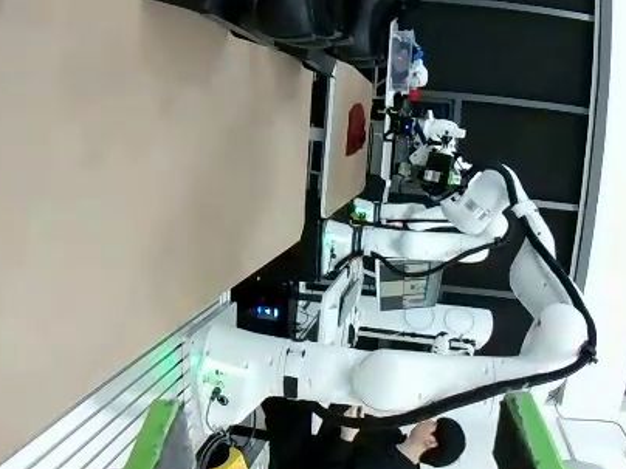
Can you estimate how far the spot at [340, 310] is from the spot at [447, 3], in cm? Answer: 322.4 cm
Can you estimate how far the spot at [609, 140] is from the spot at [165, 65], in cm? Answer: 457.7 cm
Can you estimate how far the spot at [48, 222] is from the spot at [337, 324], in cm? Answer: 216.9 cm
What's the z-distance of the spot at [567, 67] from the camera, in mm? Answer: 4343 mm
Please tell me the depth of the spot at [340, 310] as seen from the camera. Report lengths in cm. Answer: 249.3 cm
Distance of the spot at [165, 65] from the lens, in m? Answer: 0.495 m
